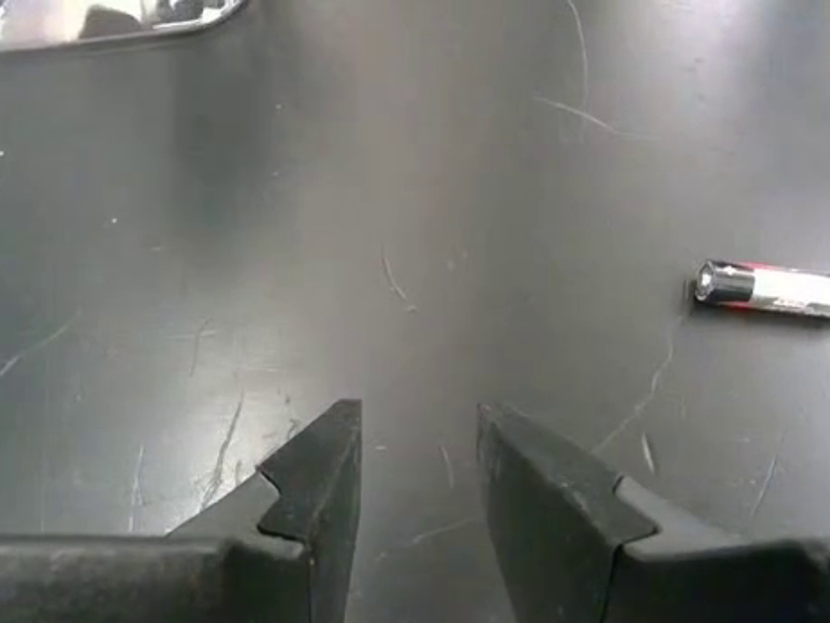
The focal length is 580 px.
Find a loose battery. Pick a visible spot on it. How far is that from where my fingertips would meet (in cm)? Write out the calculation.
Where the fingertips would meet: pixel (420, 431), depth ≈ 11.0 cm
Loose battery: pixel (787, 289), depth ≈ 19.3 cm
Ahead = object depth - fingertip depth = 19.3 - 11.0 = 8.3 cm
Right of the fingertips ≈ 13.1 cm
Down from the fingertips ≈ -3.2 cm
Straight-line distance = √(ahead² + right² + down²) = √(8.3² + 13.1² + (-3.2)²) = 15.8 cm
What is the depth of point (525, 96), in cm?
24.7
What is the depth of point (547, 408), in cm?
19.6
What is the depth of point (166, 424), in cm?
20.0
